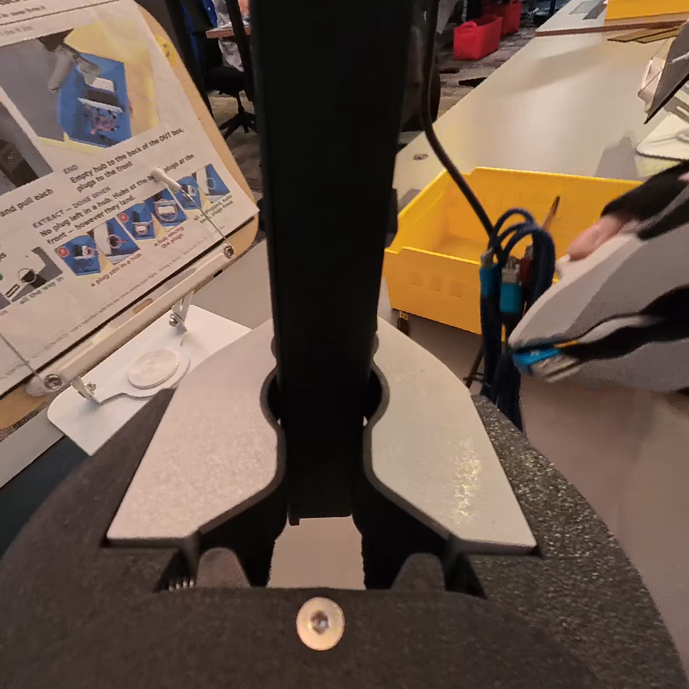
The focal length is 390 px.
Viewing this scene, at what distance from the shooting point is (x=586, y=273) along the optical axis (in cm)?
15.2

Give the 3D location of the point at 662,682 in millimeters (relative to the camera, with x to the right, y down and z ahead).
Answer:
(39, 41, 50)

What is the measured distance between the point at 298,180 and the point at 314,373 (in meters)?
0.040

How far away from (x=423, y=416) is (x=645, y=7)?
81.74 inches

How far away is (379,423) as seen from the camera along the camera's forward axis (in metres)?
0.085

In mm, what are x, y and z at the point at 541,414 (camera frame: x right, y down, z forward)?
(184, 66, 380)

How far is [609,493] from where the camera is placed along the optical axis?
0.323 meters

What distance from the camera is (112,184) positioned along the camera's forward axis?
12.64 inches

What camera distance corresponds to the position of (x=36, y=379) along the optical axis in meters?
0.280

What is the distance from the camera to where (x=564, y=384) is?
0.401 meters

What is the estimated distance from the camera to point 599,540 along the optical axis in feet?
0.214

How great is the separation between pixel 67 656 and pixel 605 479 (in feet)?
1.260

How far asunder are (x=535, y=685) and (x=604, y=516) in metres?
0.333

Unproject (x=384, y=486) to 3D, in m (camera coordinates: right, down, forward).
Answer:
(0.007, 0.026, 0.071)

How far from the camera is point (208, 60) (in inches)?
112.04

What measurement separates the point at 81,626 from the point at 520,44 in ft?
18.320

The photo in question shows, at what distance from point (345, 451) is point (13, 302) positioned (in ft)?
0.995

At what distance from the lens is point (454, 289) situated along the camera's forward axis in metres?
0.426
